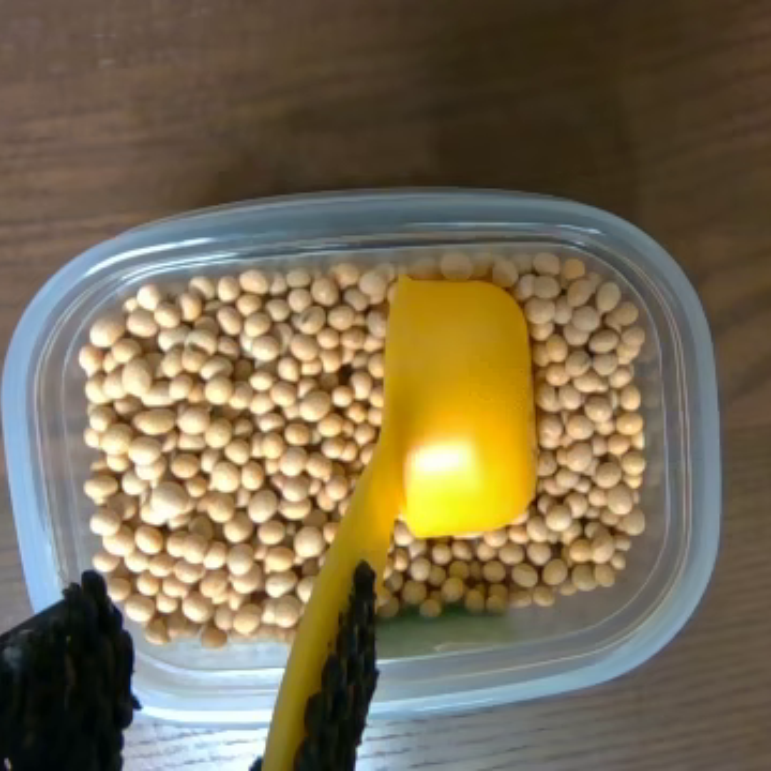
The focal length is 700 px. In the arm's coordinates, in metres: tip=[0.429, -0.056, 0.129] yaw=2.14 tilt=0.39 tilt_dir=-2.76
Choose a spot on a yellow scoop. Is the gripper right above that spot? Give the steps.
Yellow scoop: pixel (450, 467)
Going straight down, the gripper lands at: (432, 523)
Offset right in the image ≈ 0.004 m
Offset up in the image ≈ 0.014 m
Image right, in the arm's axes = (cos(yaw), sin(yaw)) = (cos(2.14), sin(2.14)) = (-0.539, 0.842)
Image up, in the arm's axes = (-sin(yaw), cos(yaw)) = (-0.842, -0.539)
Move = offset right × image right + offset up × image up = 0.004 × (-0.539, 0.842) + 0.014 × (-0.842, -0.539) = (-0.014, -0.004) m
Goal = tip + move = (0.429, -0.056) + (-0.014, -0.004) = (0.415, -0.060) m
Length of the move = √((-0.014)² + (-0.004)²) = 0.015 m
Lined up (within 0.02 m)? 0.015 < 0.02, so yes
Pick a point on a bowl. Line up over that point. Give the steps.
Bowl: pixel (465, 662)
Going straight down, the gripper lands at: (432, 523)
Offset right in the image ≈ 0.009 m
Offset up in the image ≈ -0.036 m
Image right, in the arm's axes = (cos(yaw), sin(yaw)) = (cos(2.14), sin(2.14)) = (-0.539, 0.842)
Image up, in the arm's axes = (-sin(yaw), cos(yaw)) = (-0.842, -0.539)
Move = offset right × image right + offset up × image up = 0.009 × (-0.539, 0.842) + (-0.036) × (-0.842, -0.539) = (0.025, 0.027) m
Goal = tip + move = (0.429, -0.056) + (0.025, 0.027) = (0.454, -0.029) m
Length of the move = √(0.025² + 0.027²) = 0.037 m
Lined up before the move (within 0.02 m)? 0.037 ≥ 0.02, so no
